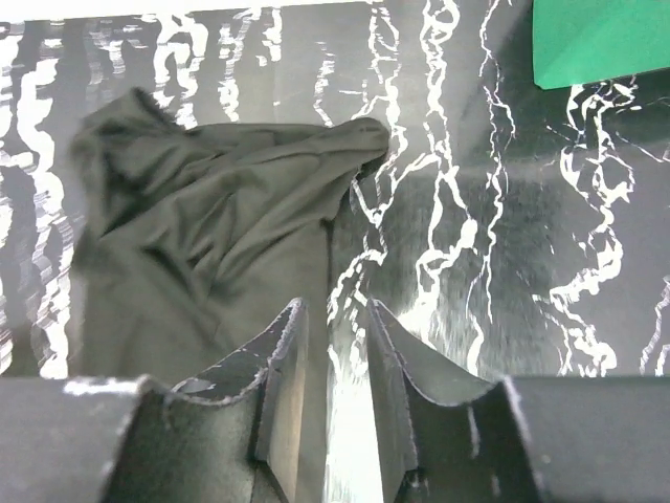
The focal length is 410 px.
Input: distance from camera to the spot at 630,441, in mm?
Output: That's 30 millimetres.
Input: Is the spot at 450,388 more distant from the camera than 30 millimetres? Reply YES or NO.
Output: YES.
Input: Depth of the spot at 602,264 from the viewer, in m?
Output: Roughly 0.306 metres.
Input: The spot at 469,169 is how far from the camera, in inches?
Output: About 12.4 inches.
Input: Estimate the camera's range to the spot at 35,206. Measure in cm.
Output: 35.4 centimetres.
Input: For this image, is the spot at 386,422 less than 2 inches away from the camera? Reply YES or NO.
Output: NO.
